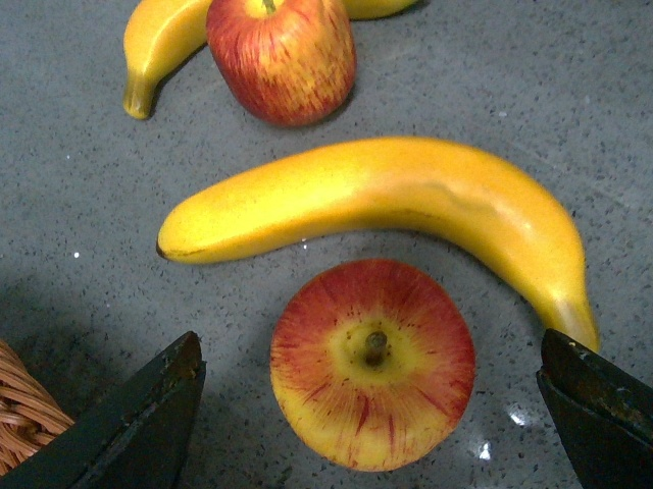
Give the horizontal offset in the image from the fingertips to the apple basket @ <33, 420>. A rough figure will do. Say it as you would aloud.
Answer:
left by ten centimetres
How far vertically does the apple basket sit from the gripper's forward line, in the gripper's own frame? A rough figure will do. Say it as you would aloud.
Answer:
down by four centimetres
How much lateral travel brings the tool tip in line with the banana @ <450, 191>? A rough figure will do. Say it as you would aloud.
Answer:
right by four centimetres
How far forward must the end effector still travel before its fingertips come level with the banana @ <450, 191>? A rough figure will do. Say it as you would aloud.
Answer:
seven centimetres
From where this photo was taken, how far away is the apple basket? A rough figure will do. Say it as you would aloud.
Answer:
thirteen centimetres
